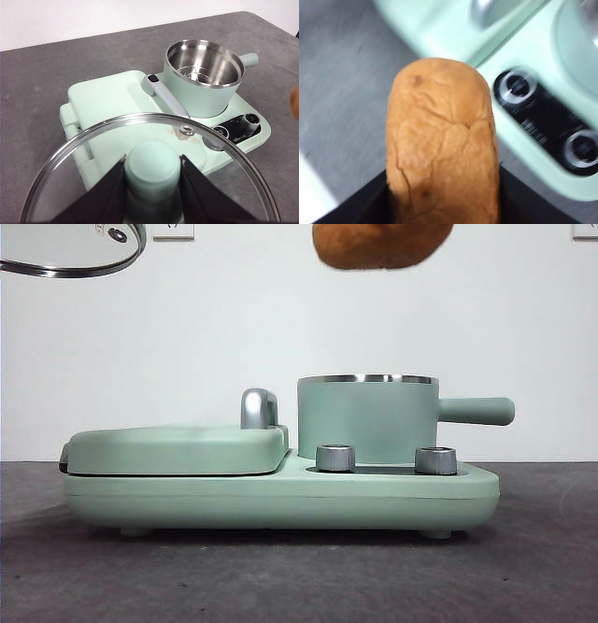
For the point at (588, 81) versus the point at (422, 143), the deeper object is the point at (588, 81).
Seen from the camera, of the point at (356, 68) and the black panel at pixel (551, 123) the further one is the point at (356, 68).
The direct distance between the point at (414, 150) and the black panel at pixel (551, 123) works out to 21.5 centimeters.
The distance from the camera to the point at (414, 150) is 10.2 centimeters.
The point at (356, 68) lies at a distance from the point at (588, 81) of about 29.7 centimeters.
Depth comparison of the point at (435, 87) and the point at (306, 167): the farther is the point at (306, 167).
